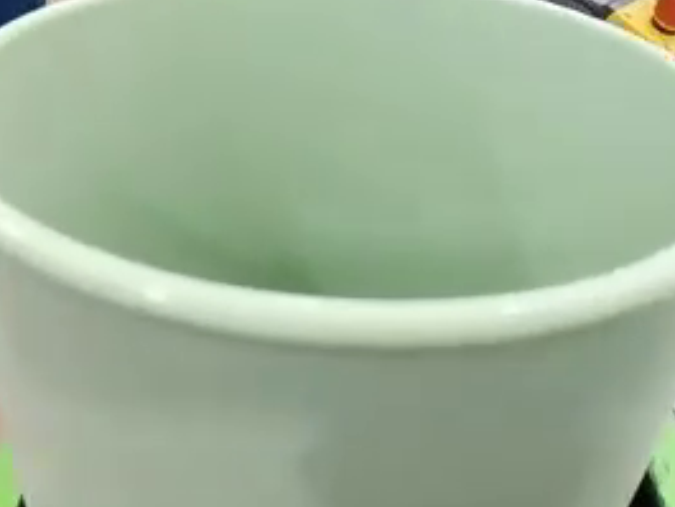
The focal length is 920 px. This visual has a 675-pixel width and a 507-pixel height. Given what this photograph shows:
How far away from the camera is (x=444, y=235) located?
14.0cm

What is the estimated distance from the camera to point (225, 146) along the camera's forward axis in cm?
13.4

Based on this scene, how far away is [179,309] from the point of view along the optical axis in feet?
0.20

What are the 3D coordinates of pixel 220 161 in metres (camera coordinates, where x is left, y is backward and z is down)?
(0.017, -0.135, -0.013)

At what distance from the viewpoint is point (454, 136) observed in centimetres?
13.2

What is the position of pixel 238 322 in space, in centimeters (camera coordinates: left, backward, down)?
(0.7, -6.2, 0.5)

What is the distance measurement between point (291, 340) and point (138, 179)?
7.2 cm

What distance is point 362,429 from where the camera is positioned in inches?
2.65

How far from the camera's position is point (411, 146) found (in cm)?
13.6

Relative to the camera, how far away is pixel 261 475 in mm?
71

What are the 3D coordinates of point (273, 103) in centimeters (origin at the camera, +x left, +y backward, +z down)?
(0.9, -13.3, -2.2)

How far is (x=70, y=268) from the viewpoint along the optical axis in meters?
0.07

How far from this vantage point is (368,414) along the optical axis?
6.6 cm
